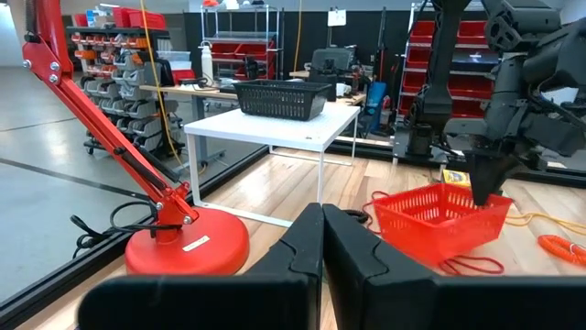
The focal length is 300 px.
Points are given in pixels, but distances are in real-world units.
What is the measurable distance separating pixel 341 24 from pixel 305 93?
3.970m

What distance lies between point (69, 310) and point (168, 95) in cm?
294.9

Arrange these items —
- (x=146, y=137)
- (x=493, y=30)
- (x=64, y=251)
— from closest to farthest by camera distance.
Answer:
(x=493, y=30)
(x=64, y=251)
(x=146, y=137)

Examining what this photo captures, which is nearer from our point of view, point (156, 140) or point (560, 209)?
point (560, 209)

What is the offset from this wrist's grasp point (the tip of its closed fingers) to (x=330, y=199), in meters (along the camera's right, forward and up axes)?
(0.052, 0.426, -0.038)

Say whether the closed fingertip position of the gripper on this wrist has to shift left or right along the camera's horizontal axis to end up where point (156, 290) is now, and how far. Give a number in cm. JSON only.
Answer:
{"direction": "left", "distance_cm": 2.7}

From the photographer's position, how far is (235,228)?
1.263 feet

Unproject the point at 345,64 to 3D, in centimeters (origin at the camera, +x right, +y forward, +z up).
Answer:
(43.9, 259.3, 90.0)

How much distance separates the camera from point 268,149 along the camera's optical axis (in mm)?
769

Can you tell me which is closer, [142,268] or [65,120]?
[142,268]

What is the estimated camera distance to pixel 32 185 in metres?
2.311

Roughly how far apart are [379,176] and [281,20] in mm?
4215

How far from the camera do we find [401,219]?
1.185 ft

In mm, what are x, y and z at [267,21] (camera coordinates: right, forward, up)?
(-401, 4279, 2113)

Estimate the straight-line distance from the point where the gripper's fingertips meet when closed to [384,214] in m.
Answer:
0.298

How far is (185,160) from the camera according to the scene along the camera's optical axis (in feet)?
9.355

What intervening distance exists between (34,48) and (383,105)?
354.1 centimetres

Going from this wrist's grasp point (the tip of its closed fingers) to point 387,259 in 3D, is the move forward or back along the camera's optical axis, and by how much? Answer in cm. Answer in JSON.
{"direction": "back", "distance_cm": 4.5}

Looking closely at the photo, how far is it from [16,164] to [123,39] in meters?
1.542

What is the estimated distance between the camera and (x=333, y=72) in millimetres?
2385

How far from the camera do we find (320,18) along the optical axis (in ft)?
13.477

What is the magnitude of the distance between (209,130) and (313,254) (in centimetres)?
39.3

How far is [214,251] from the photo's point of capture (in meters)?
0.341

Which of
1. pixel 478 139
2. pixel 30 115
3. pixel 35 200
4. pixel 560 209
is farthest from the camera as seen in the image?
pixel 30 115

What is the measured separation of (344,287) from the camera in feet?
0.243

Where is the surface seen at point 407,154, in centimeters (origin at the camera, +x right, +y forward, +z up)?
(27.3, 71.9, 3.2)

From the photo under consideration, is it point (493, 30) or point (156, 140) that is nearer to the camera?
point (493, 30)
